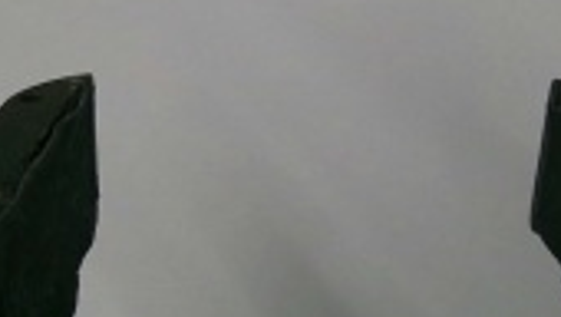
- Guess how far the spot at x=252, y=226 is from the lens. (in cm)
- Depth: 16.9 centimetres.
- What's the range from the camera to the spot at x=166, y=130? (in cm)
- The camera is 18.5 centimetres from the spot at x=166, y=130.
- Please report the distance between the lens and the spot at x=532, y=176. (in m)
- 0.166 metres, roughly.
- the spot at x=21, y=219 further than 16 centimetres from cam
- Nope
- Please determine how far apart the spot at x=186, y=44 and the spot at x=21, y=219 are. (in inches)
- It's about 5.2 inches.
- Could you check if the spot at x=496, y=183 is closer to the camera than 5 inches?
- Nope
